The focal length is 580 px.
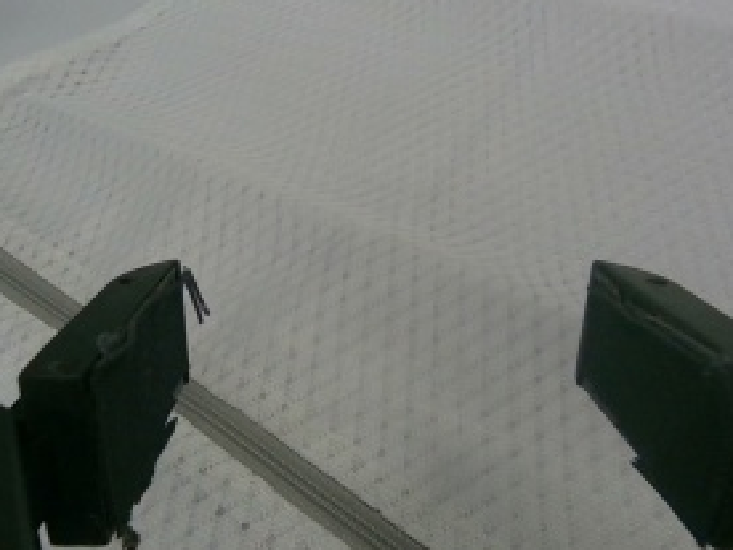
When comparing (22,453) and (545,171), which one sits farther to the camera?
(545,171)

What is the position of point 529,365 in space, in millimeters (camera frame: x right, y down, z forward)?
(45, 25, 164)

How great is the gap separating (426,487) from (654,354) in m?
0.08

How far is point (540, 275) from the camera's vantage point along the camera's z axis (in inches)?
7.09

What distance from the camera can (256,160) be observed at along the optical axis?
21.9cm

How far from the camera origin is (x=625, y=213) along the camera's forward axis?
193 millimetres

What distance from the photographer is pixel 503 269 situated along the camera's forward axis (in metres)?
0.18

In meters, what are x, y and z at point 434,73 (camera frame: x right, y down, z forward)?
(0.028, -0.084, 0.241)

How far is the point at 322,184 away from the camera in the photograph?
20.8 cm

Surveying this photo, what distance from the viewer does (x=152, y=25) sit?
28.4 cm

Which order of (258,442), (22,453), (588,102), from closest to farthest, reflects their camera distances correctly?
(22,453) < (258,442) < (588,102)

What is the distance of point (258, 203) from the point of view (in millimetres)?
205

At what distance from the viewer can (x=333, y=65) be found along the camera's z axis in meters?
0.25

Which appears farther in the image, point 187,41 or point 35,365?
point 187,41

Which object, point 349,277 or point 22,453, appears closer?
point 22,453

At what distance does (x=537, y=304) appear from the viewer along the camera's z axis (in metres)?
0.17

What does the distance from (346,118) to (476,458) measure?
14.0 centimetres

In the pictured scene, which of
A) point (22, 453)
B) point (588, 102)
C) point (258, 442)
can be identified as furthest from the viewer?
point (588, 102)

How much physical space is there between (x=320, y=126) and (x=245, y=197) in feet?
0.15

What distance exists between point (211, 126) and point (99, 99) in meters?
0.06

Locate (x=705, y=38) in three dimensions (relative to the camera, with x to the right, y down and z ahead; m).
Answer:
(0.134, -0.094, 0.234)

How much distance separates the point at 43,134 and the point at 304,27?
127 mm

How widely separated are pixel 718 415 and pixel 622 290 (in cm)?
2.4
